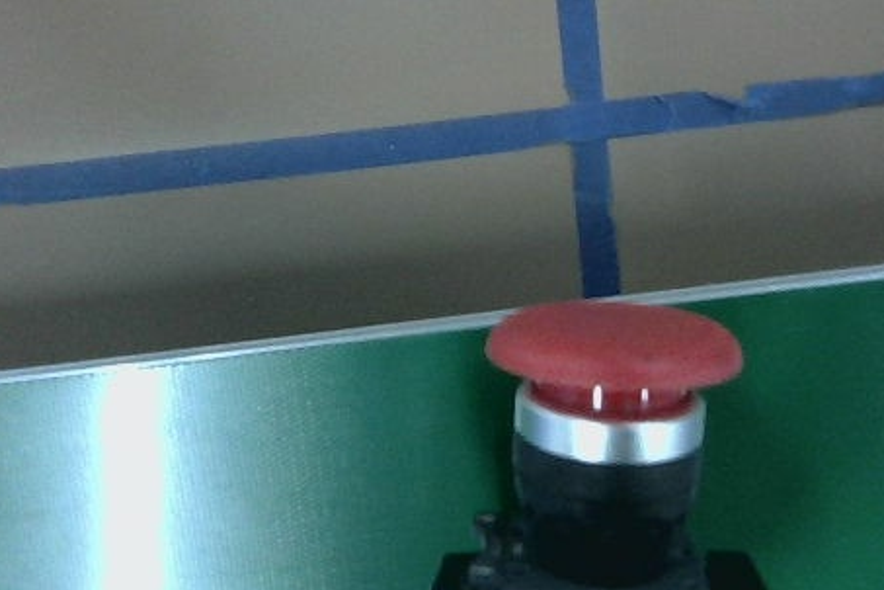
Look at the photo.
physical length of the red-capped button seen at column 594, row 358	4.3 cm
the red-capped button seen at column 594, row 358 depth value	14.5 cm
